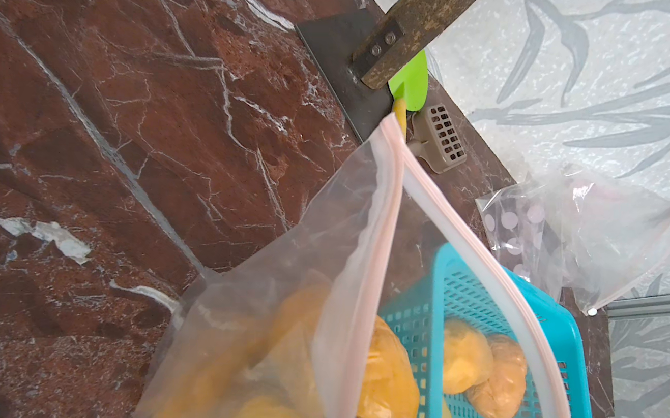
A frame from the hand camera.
Along the viewing direction, how far away is the point at (x=467, y=328)? Reply in plain English. The point at (x=467, y=328) appears at a camera distance of 339 mm.
What's the range from the camera to the point at (x=40, y=119)? Reply in plain English. The camera sees the point at (x=40, y=119) at a depth of 227 mm.
Which has the larger distance to the camera, the point at (x=277, y=186) or the point at (x=205, y=256)? Reply in plain English. Comparing the point at (x=277, y=186) with the point at (x=205, y=256), the object at greater depth is the point at (x=277, y=186).
